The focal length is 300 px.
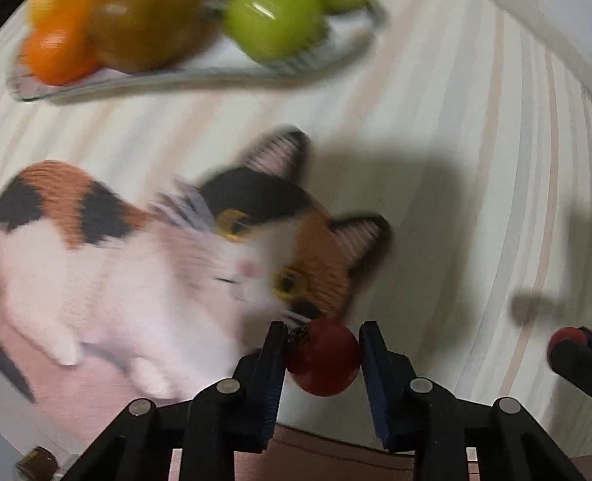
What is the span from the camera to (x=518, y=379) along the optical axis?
0.159 m

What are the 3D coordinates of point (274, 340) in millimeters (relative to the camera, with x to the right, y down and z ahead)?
(-8, 35, 101)

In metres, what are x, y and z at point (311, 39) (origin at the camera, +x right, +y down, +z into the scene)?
(0.006, -0.111, 0.137)

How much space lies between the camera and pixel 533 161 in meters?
0.185

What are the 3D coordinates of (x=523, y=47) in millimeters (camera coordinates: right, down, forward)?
(252, -228, 211)

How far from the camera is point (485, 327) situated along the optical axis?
160 millimetres

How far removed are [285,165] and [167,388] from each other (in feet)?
0.446

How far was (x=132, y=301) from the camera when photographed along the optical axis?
0.138 metres

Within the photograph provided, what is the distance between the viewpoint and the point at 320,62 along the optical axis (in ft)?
0.451

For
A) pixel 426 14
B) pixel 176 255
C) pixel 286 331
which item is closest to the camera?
pixel 286 331

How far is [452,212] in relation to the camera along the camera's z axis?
166mm

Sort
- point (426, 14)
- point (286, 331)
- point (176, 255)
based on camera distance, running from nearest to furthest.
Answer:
point (286, 331)
point (176, 255)
point (426, 14)

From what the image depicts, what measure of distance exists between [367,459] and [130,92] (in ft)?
0.888

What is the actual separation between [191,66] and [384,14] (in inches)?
6.31

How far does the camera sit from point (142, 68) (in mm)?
124

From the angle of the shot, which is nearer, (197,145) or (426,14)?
(197,145)

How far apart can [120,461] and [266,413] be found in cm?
4.3

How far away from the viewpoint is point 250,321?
0.474 ft

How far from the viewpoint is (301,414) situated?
0.462ft

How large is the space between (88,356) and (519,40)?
48.9 centimetres

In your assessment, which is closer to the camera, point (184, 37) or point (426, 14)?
point (184, 37)

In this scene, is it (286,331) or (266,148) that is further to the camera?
(266,148)

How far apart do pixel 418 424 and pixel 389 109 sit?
0.568 feet
